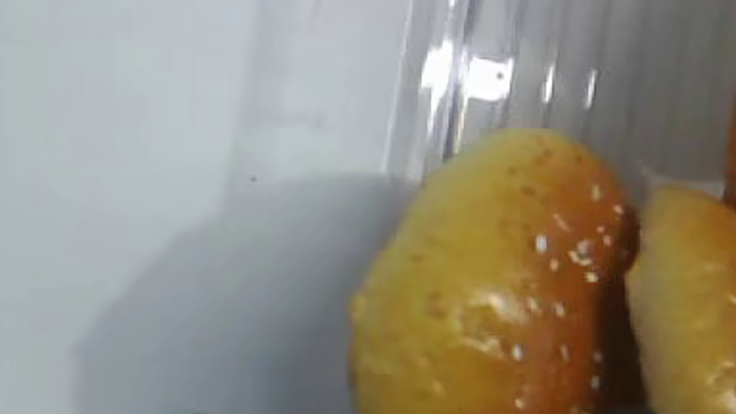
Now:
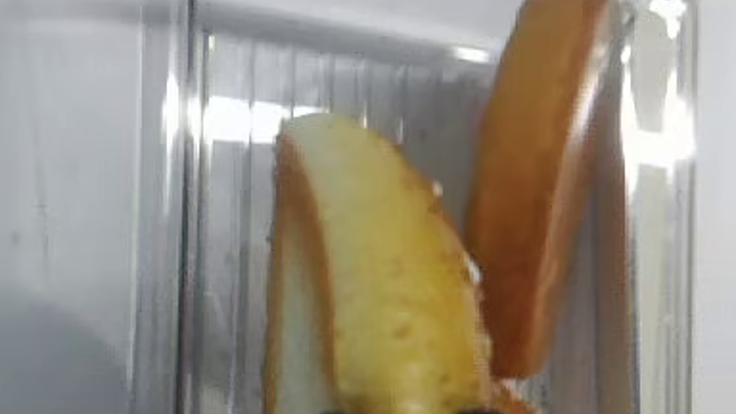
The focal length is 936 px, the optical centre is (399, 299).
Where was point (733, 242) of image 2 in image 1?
out of view
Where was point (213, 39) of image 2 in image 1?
out of view
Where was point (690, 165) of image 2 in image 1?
out of view
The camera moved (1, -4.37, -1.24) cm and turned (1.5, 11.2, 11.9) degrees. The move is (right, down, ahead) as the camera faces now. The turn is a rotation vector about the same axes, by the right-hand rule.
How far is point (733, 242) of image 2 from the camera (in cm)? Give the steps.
In image 1: out of view, so can't triangulate
Estimated depth: about 31.5 cm
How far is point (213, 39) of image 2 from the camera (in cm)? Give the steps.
In image 1: out of view, so can't triangulate
Estimated depth: about 24.0 cm
